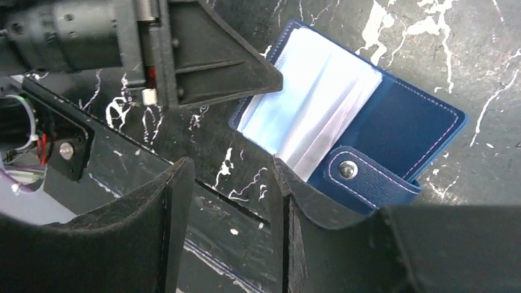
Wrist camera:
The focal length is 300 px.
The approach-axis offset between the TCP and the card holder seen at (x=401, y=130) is 4 cm.
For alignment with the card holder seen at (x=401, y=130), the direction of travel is right.
